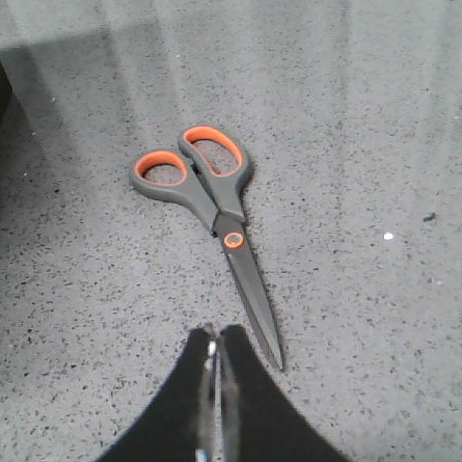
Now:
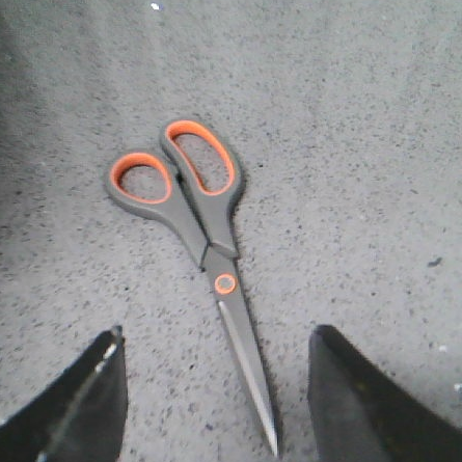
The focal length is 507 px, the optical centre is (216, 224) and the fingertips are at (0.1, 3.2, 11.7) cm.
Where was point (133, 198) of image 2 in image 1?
[153, 183]
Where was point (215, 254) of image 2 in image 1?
[225, 220]
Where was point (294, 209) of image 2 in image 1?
[297, 187]
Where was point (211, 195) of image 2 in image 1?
[221, 177]
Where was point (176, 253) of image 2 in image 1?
[191, 225]
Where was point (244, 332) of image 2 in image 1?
[251, 278]
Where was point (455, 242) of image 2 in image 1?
[448, 202]
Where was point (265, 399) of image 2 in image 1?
[271, 328]
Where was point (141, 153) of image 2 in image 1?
[161, 151]
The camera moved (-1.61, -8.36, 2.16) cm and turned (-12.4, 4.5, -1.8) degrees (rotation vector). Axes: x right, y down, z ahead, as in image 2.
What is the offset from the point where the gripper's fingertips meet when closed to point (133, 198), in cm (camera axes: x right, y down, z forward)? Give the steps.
In image 1: (153, 183)
Lens distortion: small
Without the rotation = (153, 183) rotated by (12.4, -4.5, 1.8) degrees = (111, 65)
Disparity in y = 65 - 198 = -133 px
Pixels from centre = 65 - 224 = -159 px
Depth = (focal length * move down - pixels from centre * move ahead) / disparity = (507 * (-8.36) - (-159) * 2.16) / (-133) = (-4238.52 - (-343.44)) / (-133) = -3895.08 / (-133) = 29.3 cm
Right of the camera = (x - centre x) * depth / focal length = (133 - 216) * 29.3 / 507 = -4.8 cm
Down from the camera = (y - centre y) * depth / focal length = (198 - 224) * 29.3 / 507 = -1.5 cm
Offset = (right, down, depth) - fingertips = (-4.8, -1.5, 29.3) - (0.1, 3.2, 11.7) = (-4.9, -4.7, 17.6) cm
Between the fingers? no
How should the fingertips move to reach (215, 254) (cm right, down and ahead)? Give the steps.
In image 1: (225, 220)
Lens distortion: small
Without the rotation = (225, 220) rotated by (12.4, -4.5, 1.8) degrees = (187, 108)
Disparity in y = 108 - 254 = -146 px
Pixels from centre = 108 - 224 = -116 px
Depth = (focal length * move down - pixels from centre * move ahead) / disparity = (507 * (-8.36) - (-116) * 2.16) / (-146) = (-4238.52 - (-250.56)) / (-146) = -3987.96 / (-146) = 27.3 cm
Right of the camera = (x - centre x) * depth / focal length = (215 - 216) * 27.3 / 507 = -0.1 cm
Down from the camera = (y - centre y) * depth / focal length = (254 - 224) * 27.3 / 507 = 1.6 cm
Offset = (right, down, depth) - fingertips = (-0.1, 1.6, 27.3) - (0.1, 3.2, 11.7) = (-0.2, -1.6, 15.6) cm
Between the fingers? no
